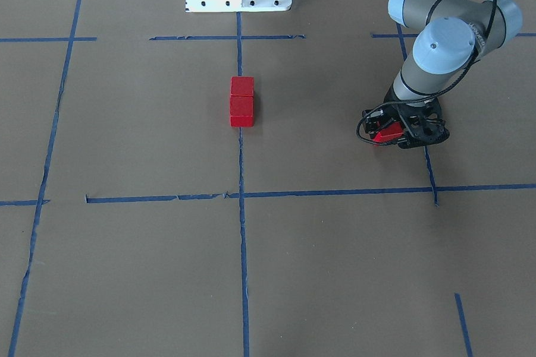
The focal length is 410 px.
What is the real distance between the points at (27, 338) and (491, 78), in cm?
110.6
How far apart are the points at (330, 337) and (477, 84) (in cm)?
66.6
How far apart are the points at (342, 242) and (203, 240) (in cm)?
27.2
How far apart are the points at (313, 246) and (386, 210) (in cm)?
17.0
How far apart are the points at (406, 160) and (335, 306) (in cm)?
34.3
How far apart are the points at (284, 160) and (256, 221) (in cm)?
14.5
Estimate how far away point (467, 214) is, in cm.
84.1
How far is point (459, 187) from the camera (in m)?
0.861
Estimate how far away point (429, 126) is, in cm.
70.1
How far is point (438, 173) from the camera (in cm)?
87.6
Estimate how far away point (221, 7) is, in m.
1.018
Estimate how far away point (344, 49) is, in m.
1.003
